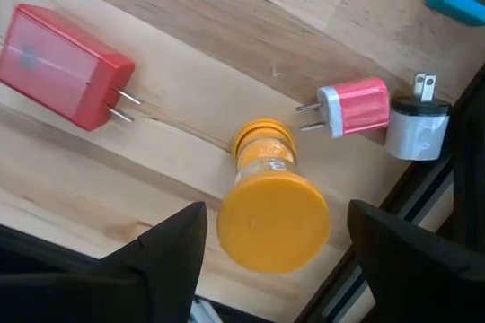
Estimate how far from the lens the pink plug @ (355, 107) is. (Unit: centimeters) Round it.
Roughly 16 centimeters
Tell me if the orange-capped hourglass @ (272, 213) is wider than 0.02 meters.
Yep
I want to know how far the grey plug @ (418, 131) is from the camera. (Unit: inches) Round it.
Roughly 7 inches
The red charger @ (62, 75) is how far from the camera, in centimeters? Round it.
Roughly 16 centimeters
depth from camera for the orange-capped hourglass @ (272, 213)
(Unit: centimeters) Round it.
Roughly 10 centimeters
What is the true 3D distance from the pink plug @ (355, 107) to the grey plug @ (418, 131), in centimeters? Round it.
Roughly 4 centimeters
